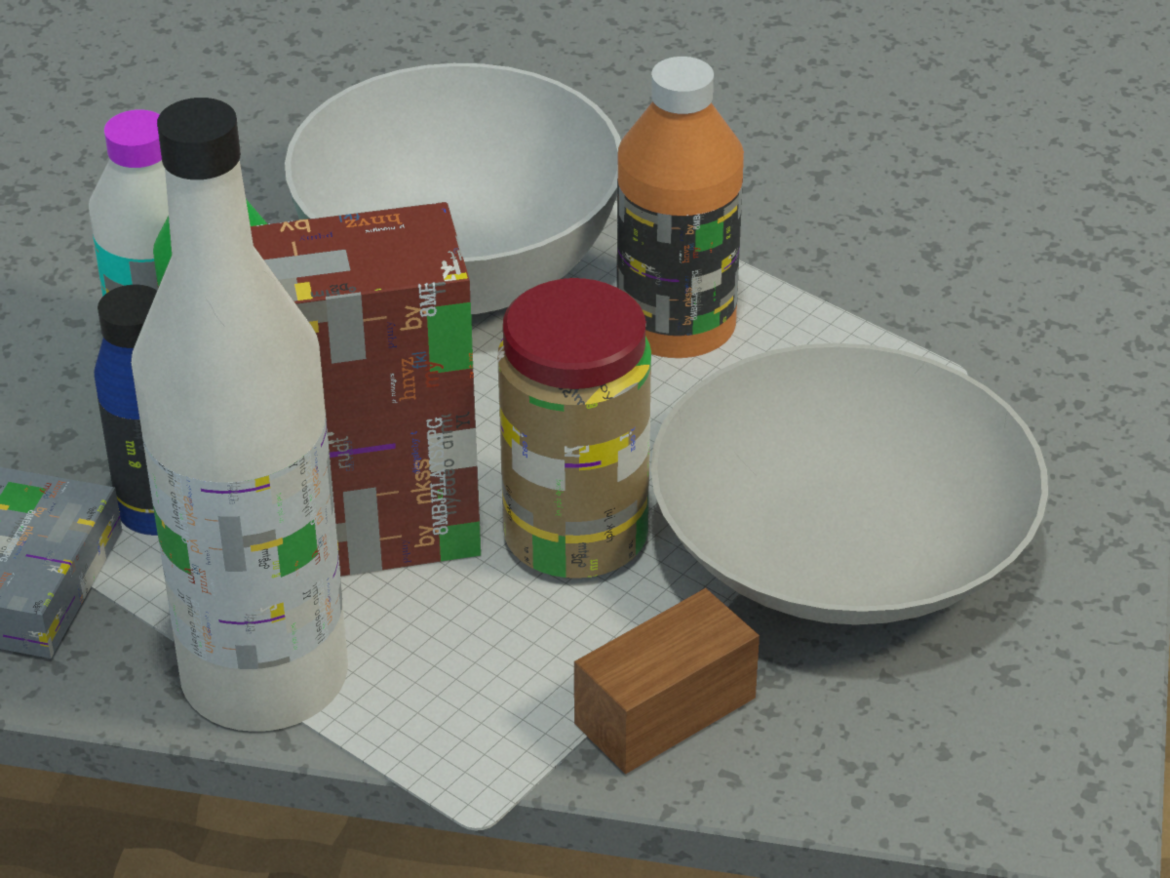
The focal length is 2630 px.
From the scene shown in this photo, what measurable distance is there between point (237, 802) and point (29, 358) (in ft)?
3.50

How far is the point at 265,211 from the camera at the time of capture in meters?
1.45

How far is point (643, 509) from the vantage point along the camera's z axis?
122.6cm

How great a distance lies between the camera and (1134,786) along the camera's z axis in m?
1.14

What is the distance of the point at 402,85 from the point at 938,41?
0.35 meters

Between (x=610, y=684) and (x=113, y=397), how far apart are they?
0.883 ft

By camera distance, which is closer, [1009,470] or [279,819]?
[1009,470]

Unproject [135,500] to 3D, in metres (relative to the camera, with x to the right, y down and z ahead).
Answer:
(-0.213, 0.029, 1.245)

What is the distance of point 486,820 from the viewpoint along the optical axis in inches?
44.34

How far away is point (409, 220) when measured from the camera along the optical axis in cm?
116.6

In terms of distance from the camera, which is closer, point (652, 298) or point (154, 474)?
point (154, 474)

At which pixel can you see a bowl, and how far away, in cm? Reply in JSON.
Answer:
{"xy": [848, 482], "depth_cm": 127.9}

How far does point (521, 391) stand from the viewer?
1.16 meters

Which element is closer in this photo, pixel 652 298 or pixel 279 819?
pixel 652 298

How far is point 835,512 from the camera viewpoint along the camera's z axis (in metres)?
1.26

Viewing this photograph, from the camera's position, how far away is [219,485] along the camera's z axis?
3.497 feet

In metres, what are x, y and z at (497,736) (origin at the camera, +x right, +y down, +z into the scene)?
(-0.039, 0.131, 1.162)

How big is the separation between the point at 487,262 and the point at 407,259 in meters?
0.16
